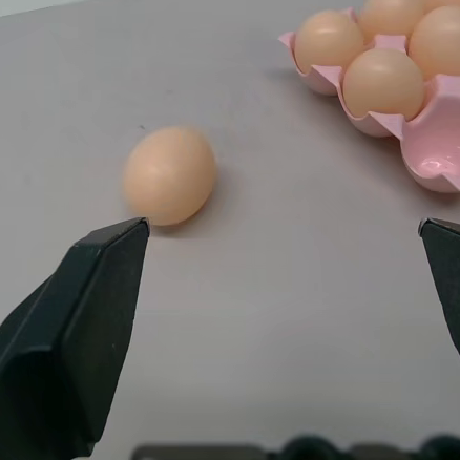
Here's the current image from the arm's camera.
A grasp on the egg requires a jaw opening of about 4.0 centimetres.
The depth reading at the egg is 17.1 centimetres.
